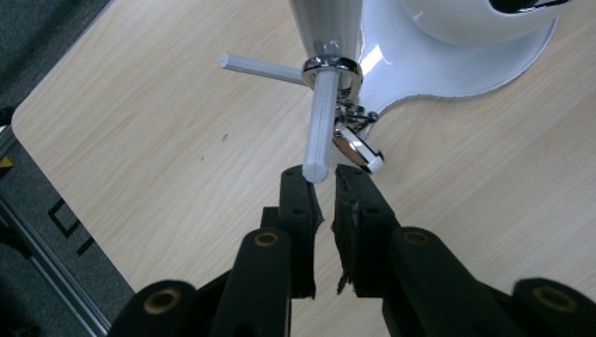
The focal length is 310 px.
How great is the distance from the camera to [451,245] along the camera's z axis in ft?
0.928

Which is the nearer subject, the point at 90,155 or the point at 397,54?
the point at 397,54

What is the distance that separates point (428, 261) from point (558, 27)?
0.330 metres

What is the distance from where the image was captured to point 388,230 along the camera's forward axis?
0.076m

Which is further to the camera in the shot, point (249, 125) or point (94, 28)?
point (94, 28)

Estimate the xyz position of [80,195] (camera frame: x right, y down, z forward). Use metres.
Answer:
(-0.248, 0.031, 0.346)

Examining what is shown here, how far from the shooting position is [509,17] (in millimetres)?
200

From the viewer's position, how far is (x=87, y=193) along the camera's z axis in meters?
0.345

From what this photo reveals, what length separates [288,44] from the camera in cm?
31.2

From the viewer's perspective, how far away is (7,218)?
1091mm

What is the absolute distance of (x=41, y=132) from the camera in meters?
0.357

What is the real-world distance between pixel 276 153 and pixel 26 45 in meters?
1.354

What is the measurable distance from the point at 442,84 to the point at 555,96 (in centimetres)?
10.3

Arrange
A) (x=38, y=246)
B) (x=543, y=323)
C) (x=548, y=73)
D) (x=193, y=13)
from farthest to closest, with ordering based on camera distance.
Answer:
(x=38, y=246), (x=193, y=13), (x=548, y=73), (x=543, y=323)

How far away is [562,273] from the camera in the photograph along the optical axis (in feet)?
0.880

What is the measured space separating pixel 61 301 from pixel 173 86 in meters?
1.149

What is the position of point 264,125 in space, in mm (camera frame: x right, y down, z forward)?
(-34, -44, 314)
